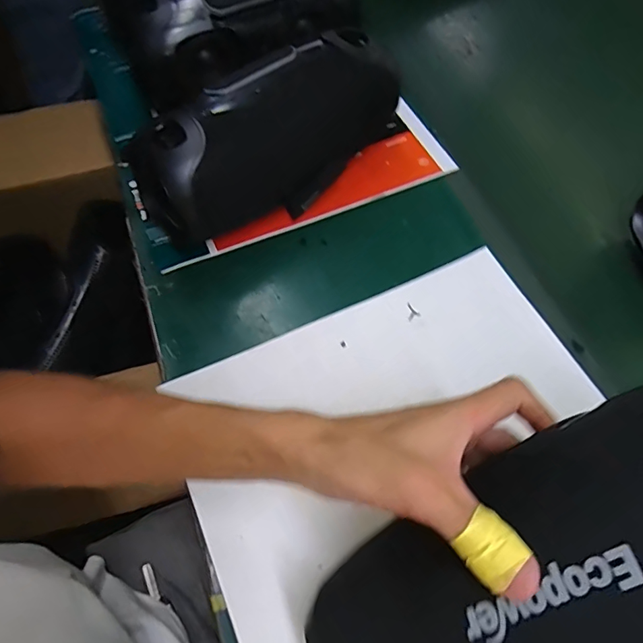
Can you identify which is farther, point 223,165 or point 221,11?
point 221,11

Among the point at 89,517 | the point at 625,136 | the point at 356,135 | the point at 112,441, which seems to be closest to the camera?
the point at 112,441

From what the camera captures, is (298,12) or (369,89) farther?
(298,12)

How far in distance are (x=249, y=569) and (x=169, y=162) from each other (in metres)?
0.357

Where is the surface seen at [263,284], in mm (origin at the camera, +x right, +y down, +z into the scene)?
(-61, -39, 503)

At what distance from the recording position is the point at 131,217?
0.548 meters

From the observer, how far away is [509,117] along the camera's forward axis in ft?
2.652

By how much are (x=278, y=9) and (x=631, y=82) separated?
582mm

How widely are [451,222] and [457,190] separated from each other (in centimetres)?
5.5

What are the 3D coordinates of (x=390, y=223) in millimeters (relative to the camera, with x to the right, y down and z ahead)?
(77, -110, 537)

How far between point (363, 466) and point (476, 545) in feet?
0.207

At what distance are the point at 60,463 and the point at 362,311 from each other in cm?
29.5

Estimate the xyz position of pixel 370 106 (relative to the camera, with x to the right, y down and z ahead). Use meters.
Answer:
(0.051, -0.223, 0.496)

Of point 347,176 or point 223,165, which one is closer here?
point 223,165

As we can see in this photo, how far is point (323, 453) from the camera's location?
26.1 cm

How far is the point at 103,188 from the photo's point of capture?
2.655ft

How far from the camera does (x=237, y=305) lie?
492mm

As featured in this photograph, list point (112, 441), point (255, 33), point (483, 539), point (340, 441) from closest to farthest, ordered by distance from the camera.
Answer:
point (483, 539) < point (340, 441) < point (112, 441) < point (255, 33)

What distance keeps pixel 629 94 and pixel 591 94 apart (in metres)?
0.056

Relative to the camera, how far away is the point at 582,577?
8.13 inches

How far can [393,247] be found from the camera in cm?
52.1

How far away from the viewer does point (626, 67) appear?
2.502 feet

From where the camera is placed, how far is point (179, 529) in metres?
0.550
